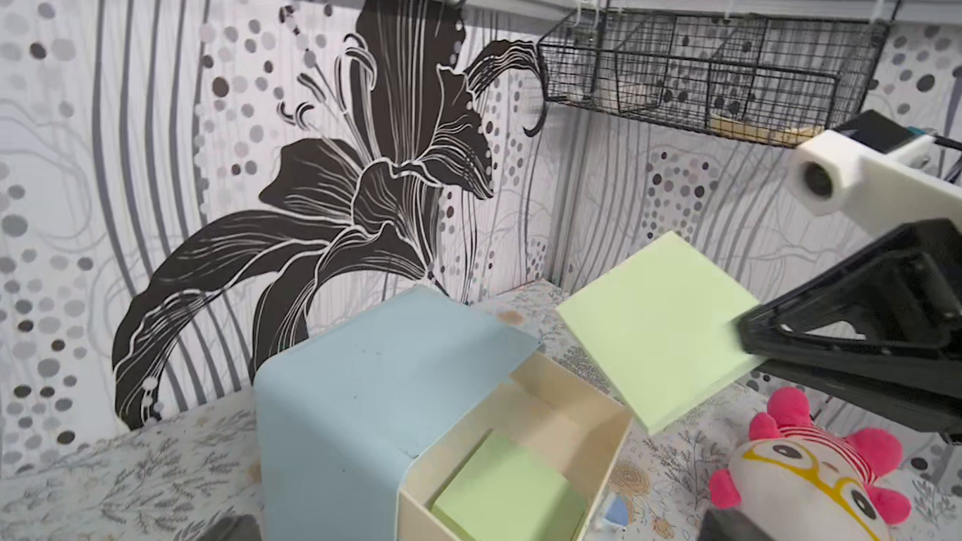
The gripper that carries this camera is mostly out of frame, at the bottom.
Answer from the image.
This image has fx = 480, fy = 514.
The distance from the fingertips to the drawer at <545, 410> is 12 inches.
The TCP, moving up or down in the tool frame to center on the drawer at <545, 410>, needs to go 7 inches down.
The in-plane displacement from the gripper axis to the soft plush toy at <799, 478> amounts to 11 inches right and 9 inches down.
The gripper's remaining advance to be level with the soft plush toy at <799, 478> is 8 inches.
